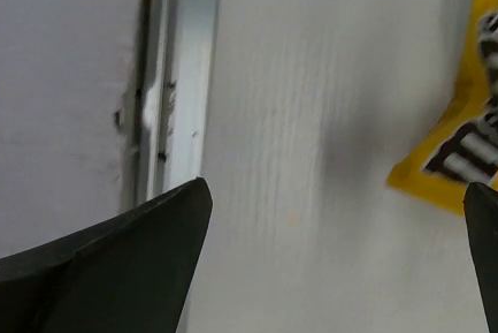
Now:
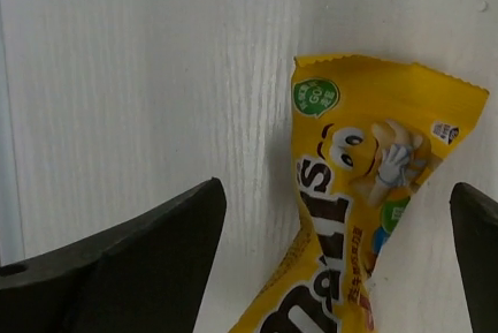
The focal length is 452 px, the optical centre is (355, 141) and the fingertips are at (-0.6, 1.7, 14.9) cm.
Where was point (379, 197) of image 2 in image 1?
out of view
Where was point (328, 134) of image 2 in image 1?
out of view
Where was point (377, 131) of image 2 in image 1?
out of view
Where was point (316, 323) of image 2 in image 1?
[490, 143]
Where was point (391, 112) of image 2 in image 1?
out of view
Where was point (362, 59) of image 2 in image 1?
out of view
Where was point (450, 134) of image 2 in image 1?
out of view
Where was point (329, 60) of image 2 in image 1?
out of view
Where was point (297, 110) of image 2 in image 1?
out of view
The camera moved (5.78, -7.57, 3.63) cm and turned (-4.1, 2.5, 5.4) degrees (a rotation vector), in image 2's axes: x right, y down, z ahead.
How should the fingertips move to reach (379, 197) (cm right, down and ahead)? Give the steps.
Same point in image 1: out of view, so can't triangulate
Depth ≈ 14.0 cm
Right of the camera = (x − centre x) × depth / focal length = (379 − 355) × 14.0 / 452 = 0.7 cm
Down from the camera = (y − centre y) × depth / focal length = (197 − 141) × 14.0 / 452 = 1.7 cm
From the fingertips = (right, down, depth) − fingertips = (0.7, 1.7, 14.0) − (-0.6, 1.7, 14.9) = (1.3, 0.0, -0.9) cm
Would closing now pinch that exact spot? yes
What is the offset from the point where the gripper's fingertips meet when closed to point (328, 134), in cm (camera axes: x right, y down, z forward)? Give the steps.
Same point in image 1: out of view, so can't triangulate
Depth ≈ 14.2 cm
Right of the camera = (x − centre x) × depth / focal length = (328 − 355) × 14.2 / 452 = -0.8 cm
Down from the camera = (y − centre y) × depth / focal length = (134 − 141) × 14.2 / 452 = -0.2 cm
From the fingertips = (right, down, depth) − fingertips = (-0.8, -0.2, 14.2) − (-0.6, 1.7, 14.9) = (-0.2, -1.9, -0.7) cm
Would closing now pinch that exact spot? maybe
